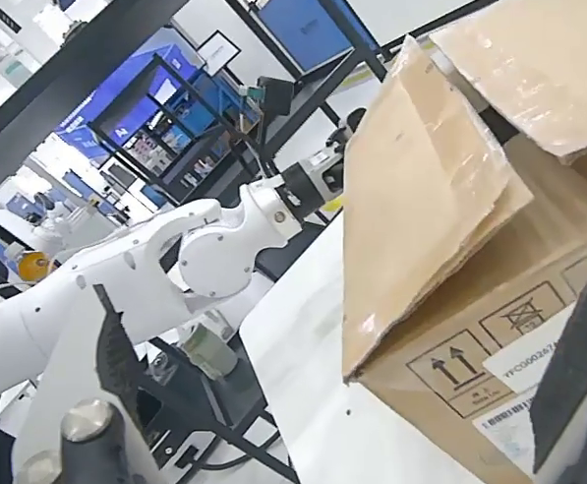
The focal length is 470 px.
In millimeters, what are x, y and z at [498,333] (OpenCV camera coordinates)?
(86, 43, 195)

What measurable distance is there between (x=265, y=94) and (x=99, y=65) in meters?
0.624

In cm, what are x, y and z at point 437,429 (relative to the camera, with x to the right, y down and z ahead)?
(6.8, 9.6, 22.8)

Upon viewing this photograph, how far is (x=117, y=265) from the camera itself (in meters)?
0.494

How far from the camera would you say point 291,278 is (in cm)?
74.2

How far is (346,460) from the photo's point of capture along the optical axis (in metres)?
0.405

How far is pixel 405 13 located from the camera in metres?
3.505

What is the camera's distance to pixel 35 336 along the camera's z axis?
0.480m

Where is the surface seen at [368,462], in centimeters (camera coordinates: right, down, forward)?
(5.8, 18.8, 38.7)

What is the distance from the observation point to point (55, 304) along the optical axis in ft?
1.585

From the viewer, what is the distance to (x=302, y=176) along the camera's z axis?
0.513 metres

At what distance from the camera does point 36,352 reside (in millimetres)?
483

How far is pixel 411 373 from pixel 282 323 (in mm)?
459

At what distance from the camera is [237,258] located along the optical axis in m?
0.503

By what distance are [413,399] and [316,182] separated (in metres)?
0.325
